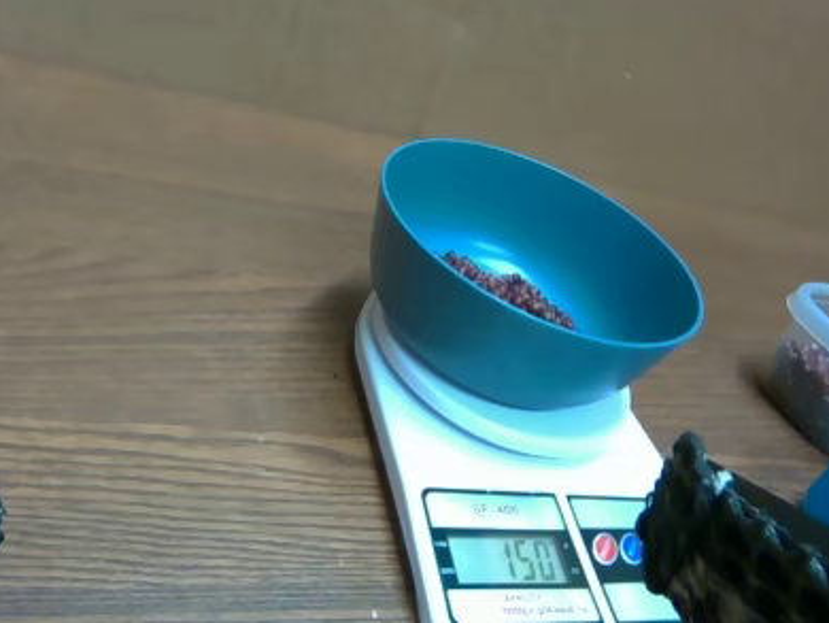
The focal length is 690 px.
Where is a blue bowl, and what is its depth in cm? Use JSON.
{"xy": [477, 200], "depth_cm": 41.6}
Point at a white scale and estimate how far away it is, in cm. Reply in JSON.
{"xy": [519, 483], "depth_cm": 31.0}
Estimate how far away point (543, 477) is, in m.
0.317
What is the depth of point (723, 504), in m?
0.083
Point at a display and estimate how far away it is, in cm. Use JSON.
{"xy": [496, 560], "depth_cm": 27.7}
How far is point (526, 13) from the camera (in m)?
0.634
